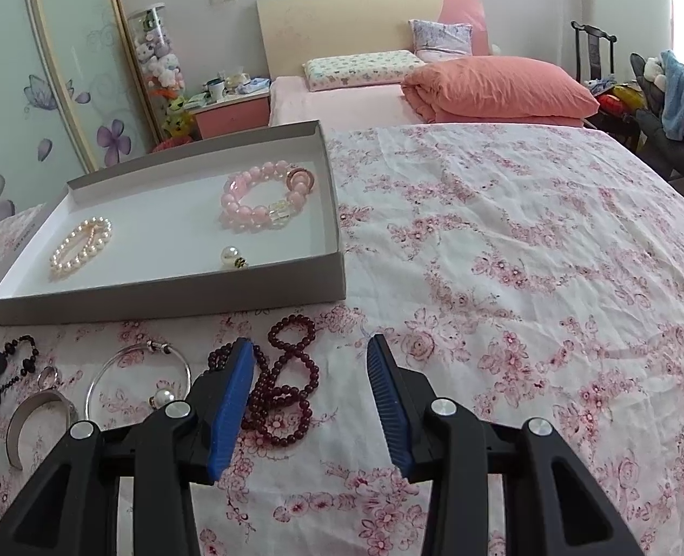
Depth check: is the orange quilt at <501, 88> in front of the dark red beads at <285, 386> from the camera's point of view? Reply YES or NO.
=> NO
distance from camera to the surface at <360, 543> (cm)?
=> 9.8 centimetres
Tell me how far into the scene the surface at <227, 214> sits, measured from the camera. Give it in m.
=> 0.245 metres
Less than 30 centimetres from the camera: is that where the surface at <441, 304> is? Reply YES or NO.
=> YES
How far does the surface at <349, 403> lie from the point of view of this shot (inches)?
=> 5.7 inches
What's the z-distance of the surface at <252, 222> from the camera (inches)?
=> 9.5 inches
